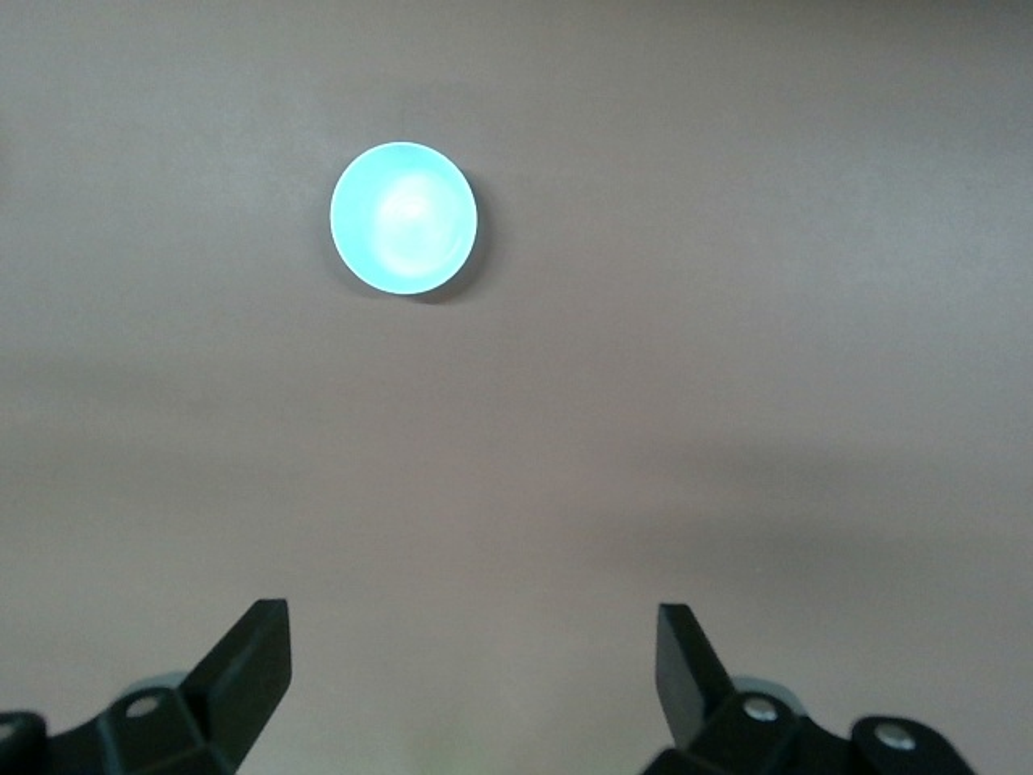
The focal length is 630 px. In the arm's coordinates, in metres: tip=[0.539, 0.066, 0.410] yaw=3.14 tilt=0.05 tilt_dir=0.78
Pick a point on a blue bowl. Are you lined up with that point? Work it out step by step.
Blue bowl: pixel (404, 218)
Going straight down, the gripper lands at: (520, 387)
Gap right in the image: about -0.098 m
Gap up in the image: about 0.151 m
Image right, in the arm's axes = (cos(yaw), sin(yaw)) = (cos(3.14), sin(3.14)) = (-1.000, 0.002)
Image up, in the arm's axes = (-sin(yaw), cos(yaw)) = (-0.002, -1.000)
Move = gap right * image right + gap up * image up = -0.098 * (-1.000, 0.002) + 0.151 * (-0.002, -1.000) = (0.098, -0.151) m
Target = tip + move = (0.539, 0.066) + (0.098, -0.151) = (0.637, -0.085) m
Length of the move = sqrt(0.098^2 + (-0.151)^2) = 0.180 m
Lined up (within 0.02 m)? 0.180 >= 0.02, so no
